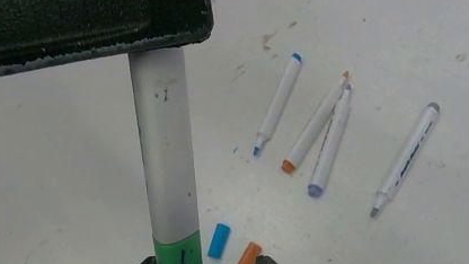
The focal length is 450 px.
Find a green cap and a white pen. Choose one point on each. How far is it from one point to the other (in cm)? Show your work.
Green cap: pixel (178, 258), depth ≈ 11.1 cm
White pen: pixel (412, 147), depth ≈ 36.4 cm
Gap across the image ≈ 18.1 cm
Depth gap = 36.4 - 11.1 = 25.3 cm
Total distance = sqrt(gap across the image^2 + depth gap^2) = sqrt(18.1^2 + 25.3^2) = 31.1 cm
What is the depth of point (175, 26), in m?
0.084
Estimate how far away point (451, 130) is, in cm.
36.7
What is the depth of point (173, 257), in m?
0.111
